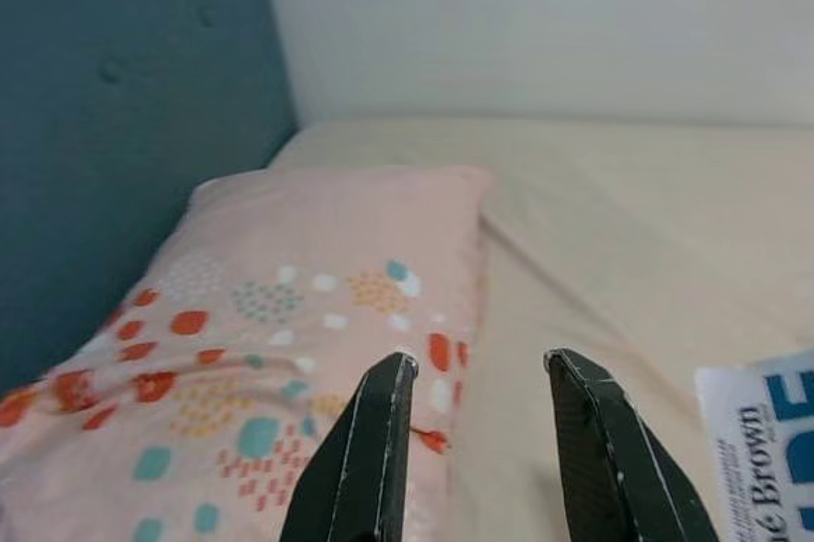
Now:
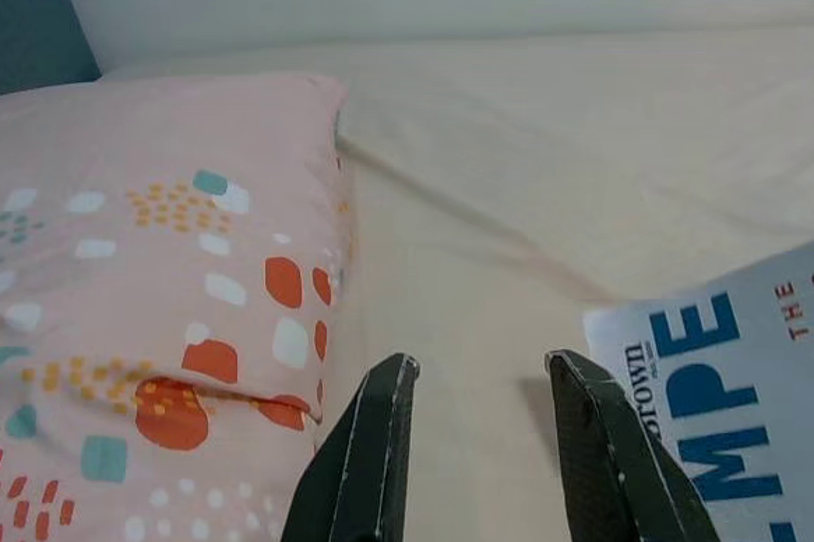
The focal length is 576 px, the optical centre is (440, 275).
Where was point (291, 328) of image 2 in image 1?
[441, 386]
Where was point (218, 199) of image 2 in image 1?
[401, 284]
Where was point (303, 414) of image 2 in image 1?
[442, 443]
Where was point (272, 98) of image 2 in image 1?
[437, 191]
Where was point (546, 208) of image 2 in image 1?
[636, 302]
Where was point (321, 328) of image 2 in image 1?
[459, 387]
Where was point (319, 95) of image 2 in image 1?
[470, 185]
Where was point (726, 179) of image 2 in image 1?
[800, 296]
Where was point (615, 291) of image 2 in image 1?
[677, 383]
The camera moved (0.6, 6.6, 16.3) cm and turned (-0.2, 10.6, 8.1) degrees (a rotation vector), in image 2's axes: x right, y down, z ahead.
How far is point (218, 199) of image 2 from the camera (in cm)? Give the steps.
In image 1: (401, 284)
Lens distortion: small
Without the rotation = (401, 284) rotated by (0.2, -10.6, -8.1) degrees = (293, 295)
Disparity in y = 295 - 199 = 96 px
Pixels from centre = 295 - 275 = 20 px
Depth = (focal length * move down - pixels from centre * move ahead) / disparity = (576 * 6.6 - 20 * 16.3) / 96 = (3801.6 - 326) / 96 = 3475.6 / 96 = 36.2 cm
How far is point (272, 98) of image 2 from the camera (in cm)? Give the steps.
In image 1: (437, 191)
Lens distortion: small
Without the rotation = (437, 191) rotated by (0.2, -10.6, -8.1) degrees = (317, 196)
Disparity in y = 196 - 98 = 98 px
Pixels from centre = 196 - 275 = -79 px
Depth = (focal length * move down - pixels from centre * move ahead) / disparity = (576 * 6.6 - (-79) * 16.3) / 98 = (3801.6 - (-1287.7)) / 98 = 5089.3 / 98 = 51.9 cm
